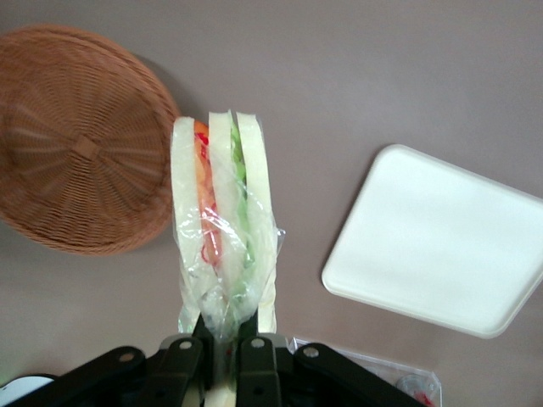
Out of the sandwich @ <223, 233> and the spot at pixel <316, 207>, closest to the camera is the sandwich @ <223, 233>.
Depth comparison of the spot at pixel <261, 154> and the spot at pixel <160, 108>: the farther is the spot at pixel <160, 108>.
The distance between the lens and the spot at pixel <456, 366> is 64.9 centimetres.
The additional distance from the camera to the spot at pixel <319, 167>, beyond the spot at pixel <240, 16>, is 7.4 centimetres.
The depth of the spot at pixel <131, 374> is 10.1 centimetres.
